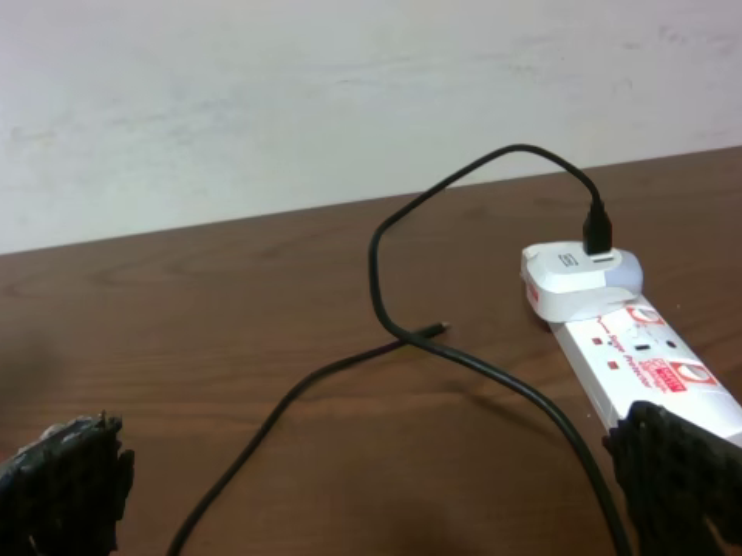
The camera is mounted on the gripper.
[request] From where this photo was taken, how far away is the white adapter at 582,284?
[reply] 31.6 centimetres
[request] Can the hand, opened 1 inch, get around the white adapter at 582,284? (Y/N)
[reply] N
